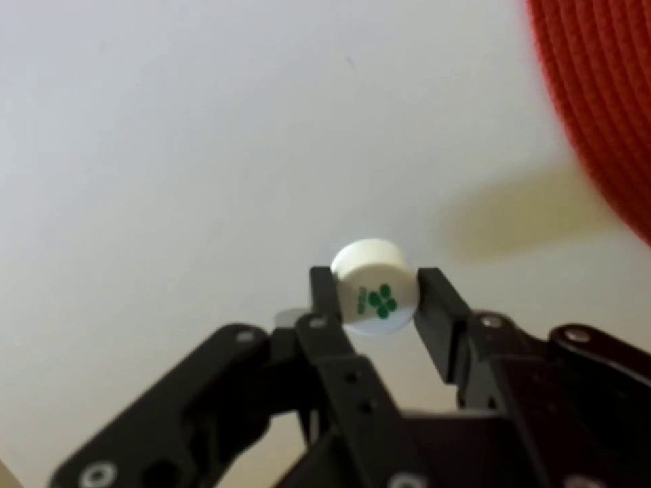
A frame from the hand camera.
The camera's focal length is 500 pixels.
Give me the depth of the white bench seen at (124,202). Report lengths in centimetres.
It's 18.0 centimetres away.
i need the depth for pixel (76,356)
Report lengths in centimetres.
I'd estimate 20.9 centimetres.
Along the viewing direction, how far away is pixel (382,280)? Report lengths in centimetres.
The camera is 16.5 centimetres from pixel (382,280).
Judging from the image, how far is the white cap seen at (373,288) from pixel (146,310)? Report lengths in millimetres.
About 97 millimetres.
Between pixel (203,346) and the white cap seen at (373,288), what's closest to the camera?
Closer: pixel (203,346)
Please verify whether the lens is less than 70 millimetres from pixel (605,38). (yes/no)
no
